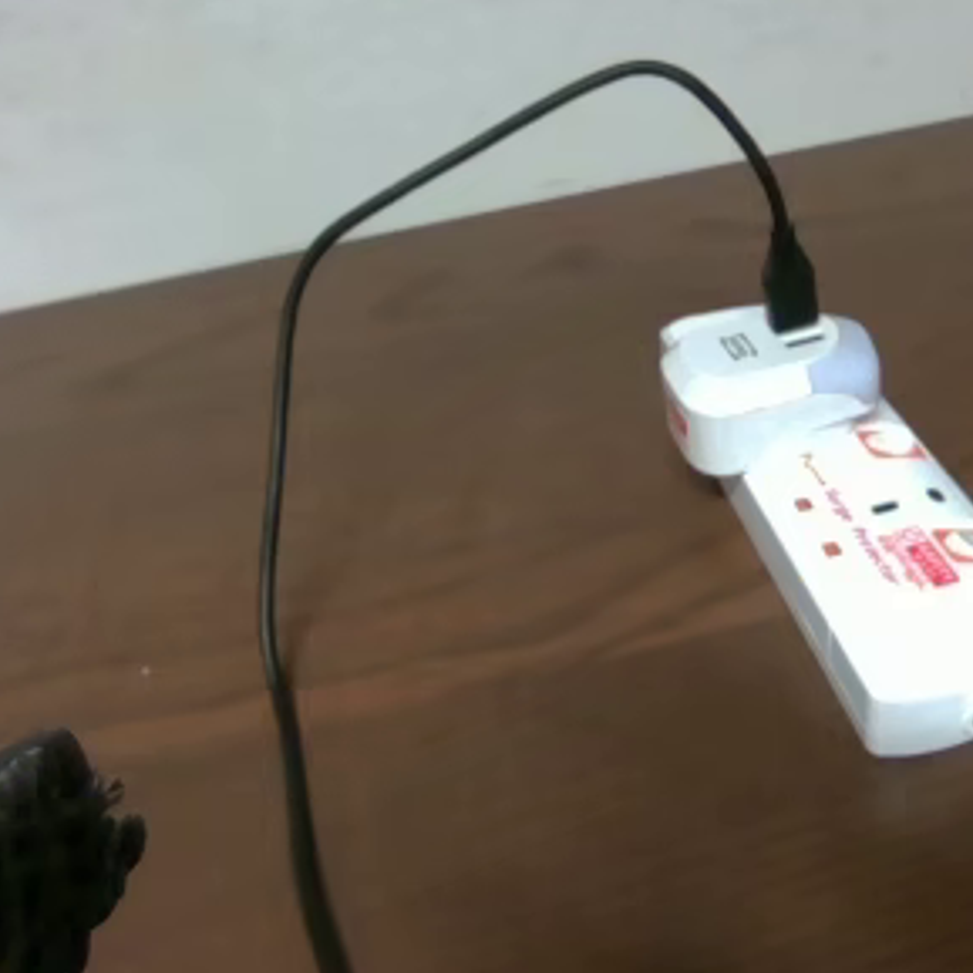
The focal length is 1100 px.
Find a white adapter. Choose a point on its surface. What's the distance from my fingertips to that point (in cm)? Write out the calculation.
Where the fingertips would meet: at (623, 830), depth ≈ 9.5 cm
White adapter: at (759, 385), depth ≈ 34.6 cm
Ahead = object depth − fingertip depth = 34.6 − 9.5 = 25.1 cm
Right of the fingertips ≈ 4.2 cm
Down from the fingertips ≈ -4.9 cm
Total distance = √(ahead² + right² + down²) = √(25.1² + 4.2² + (-4.9)²) = 25.9 cm
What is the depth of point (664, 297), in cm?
51.9
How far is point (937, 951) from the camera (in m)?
0.247
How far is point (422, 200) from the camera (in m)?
0.614
